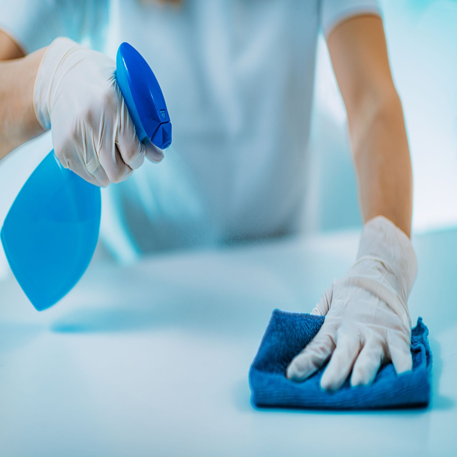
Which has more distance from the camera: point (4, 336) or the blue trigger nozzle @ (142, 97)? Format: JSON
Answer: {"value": "point (4, 336)"}
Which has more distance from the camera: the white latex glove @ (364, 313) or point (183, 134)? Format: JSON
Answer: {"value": "point (183, 134)"}
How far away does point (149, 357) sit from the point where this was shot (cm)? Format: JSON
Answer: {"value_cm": 62.9}
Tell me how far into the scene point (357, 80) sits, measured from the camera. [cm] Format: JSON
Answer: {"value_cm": 85.8}
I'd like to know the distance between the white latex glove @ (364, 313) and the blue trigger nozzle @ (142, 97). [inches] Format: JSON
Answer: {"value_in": 11.2}
